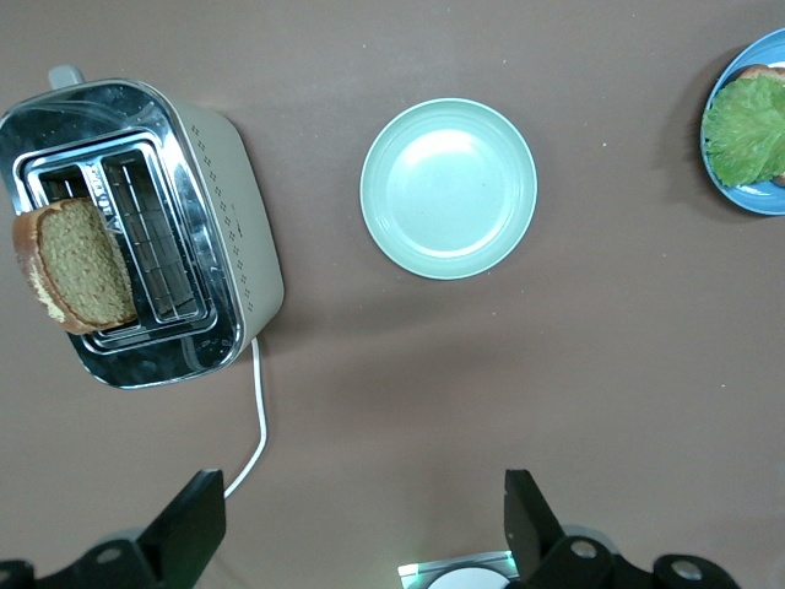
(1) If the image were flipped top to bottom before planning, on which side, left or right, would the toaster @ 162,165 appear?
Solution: left
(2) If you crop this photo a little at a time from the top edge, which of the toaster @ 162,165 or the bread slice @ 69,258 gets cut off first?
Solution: the toaster
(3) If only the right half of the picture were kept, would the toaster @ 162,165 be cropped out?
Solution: yes
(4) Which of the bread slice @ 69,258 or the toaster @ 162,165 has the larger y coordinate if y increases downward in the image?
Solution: the bread slice
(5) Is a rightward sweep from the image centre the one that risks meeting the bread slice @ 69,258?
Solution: no
